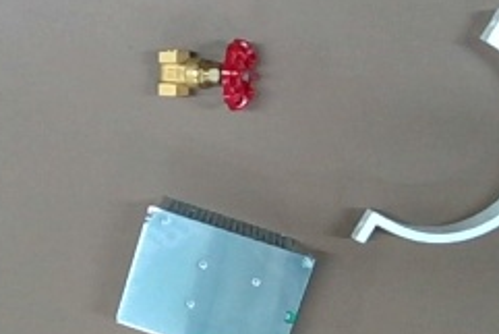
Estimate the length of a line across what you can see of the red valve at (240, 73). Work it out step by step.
Physical size ≈ 4.9 cm
Opposite edges: (240, 40), (240, 108)
Size in pixels = 108 − 40 = 68 px
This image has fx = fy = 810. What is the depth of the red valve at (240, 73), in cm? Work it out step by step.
Depth = focal length × physical size / size in pixels = 810 × 4.9 / 68 = 58.4 cm
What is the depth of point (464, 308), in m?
0.623
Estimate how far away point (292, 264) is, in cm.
59.7
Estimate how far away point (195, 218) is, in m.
0.604
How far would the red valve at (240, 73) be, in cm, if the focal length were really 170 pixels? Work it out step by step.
Depth = focal length × physical size / size in pixels = 170 × 4.9 / 68 = 12.3 cm
